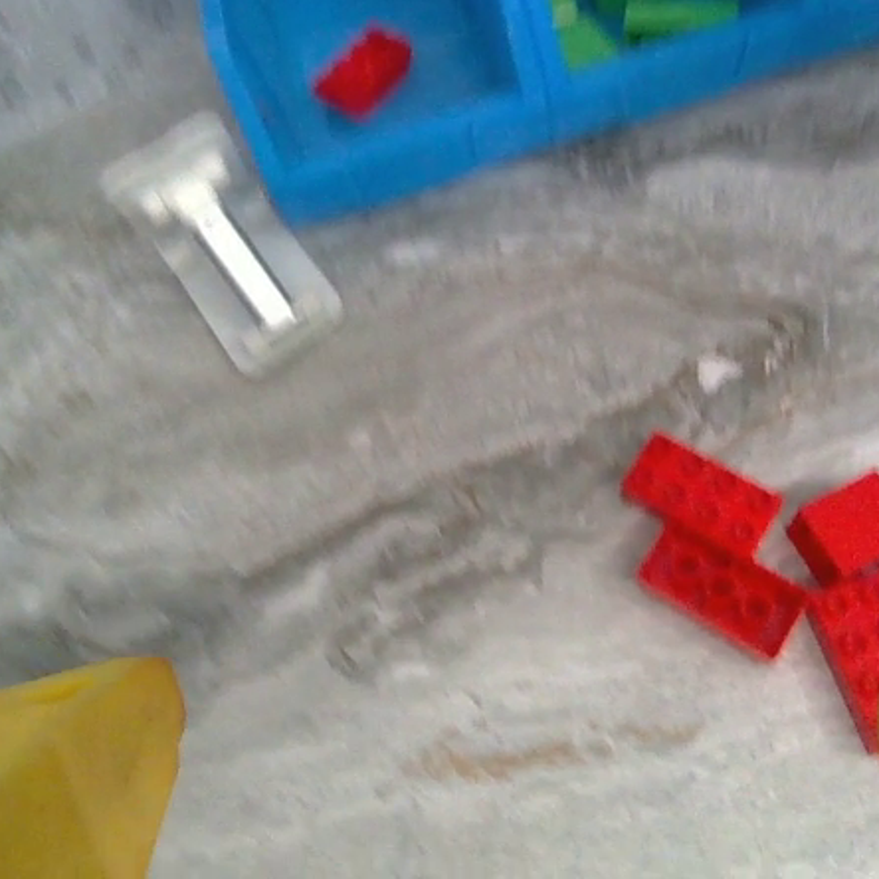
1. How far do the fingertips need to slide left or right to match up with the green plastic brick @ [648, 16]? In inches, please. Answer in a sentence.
Measured left/right from the fingertips, the green plastic brick @ [648, 16] sits 2.8 inches to the right.
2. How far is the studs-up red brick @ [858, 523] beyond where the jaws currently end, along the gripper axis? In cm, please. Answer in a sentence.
Depth-wise, along the approach, the studs-up red brick @ [858, 523] lies in front of the fingers by 19.4 centimetres.
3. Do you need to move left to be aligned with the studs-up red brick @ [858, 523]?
No
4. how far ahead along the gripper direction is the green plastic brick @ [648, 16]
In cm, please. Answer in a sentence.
Moving straight along its axis, the tool tip reaches the level of the green plastic brick @ [648, 16] after 42.7 centimetres.
